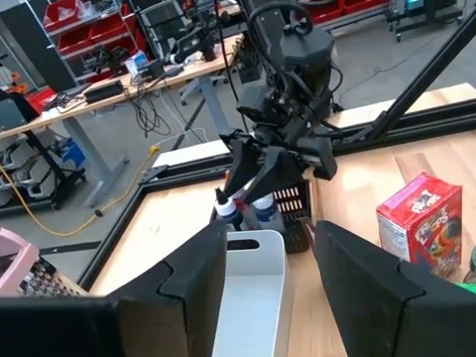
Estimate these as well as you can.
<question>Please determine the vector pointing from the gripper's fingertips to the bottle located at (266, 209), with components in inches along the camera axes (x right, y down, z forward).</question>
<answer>[0.8, 0.8, 13.0]</answer>
